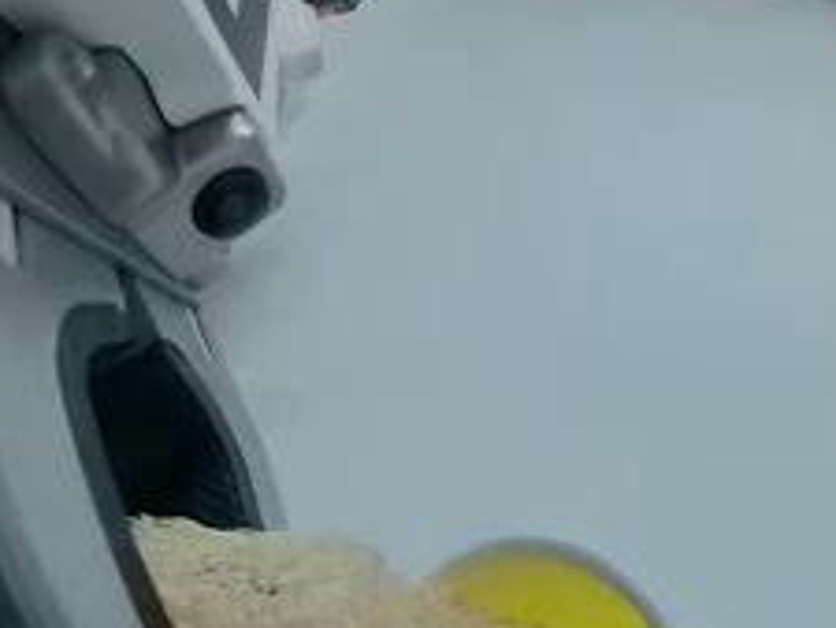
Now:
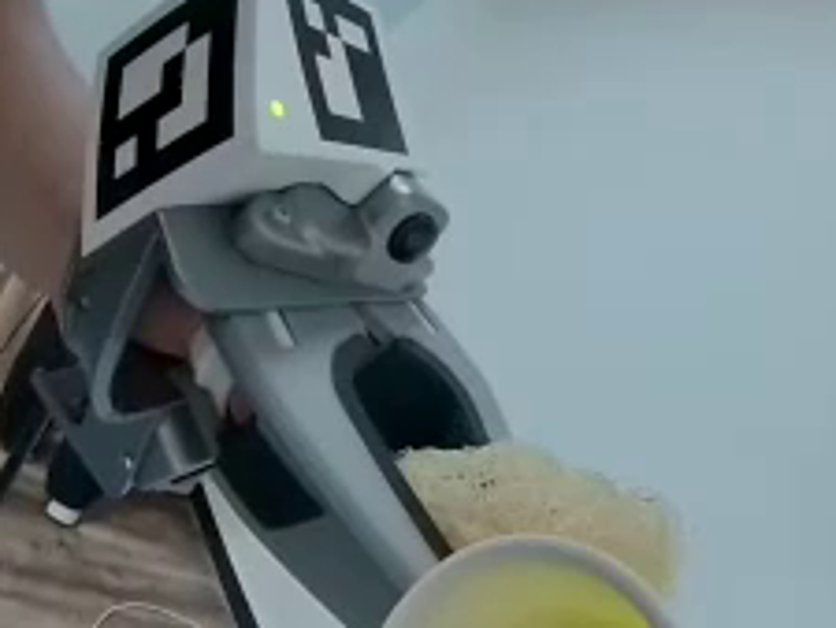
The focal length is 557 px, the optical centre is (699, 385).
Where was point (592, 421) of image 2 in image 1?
[511, 408]
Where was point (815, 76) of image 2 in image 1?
[804, 94]
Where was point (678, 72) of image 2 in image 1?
[666, 62]
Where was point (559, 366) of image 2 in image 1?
[486, 343]
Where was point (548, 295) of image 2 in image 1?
[488, 266]
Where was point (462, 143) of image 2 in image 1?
[431, 90]
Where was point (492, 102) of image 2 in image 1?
[470, 54]
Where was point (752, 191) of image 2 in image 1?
[718, 198]
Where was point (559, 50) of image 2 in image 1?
[550, 14]
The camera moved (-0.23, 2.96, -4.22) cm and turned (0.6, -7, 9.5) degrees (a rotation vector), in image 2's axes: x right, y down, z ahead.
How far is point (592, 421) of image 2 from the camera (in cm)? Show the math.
Match in image 1: (511, 408)
Lens distortion: small
Corrected for the turn = (511, 408) rotated by (-0.6, 7, -9.5) degrees = (590, 437)
Shift in y = 437 - 421 = 16 px
Pixels from centre = 437 - 385 = 52 px
Depth = (focal length * move down - pixels from centre * move ahead) / shift = (557 * 2.96 - 52 * (-4.22)) / 16 = (1648.72 - (-219.44)) / 16 = 1868.16 / 16 = 116.8 cm
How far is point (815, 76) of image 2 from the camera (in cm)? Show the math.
Match in image 1: (804, 94)
Lens distortion: too large to triangulate
Estimated depth ~ 135.9 cm
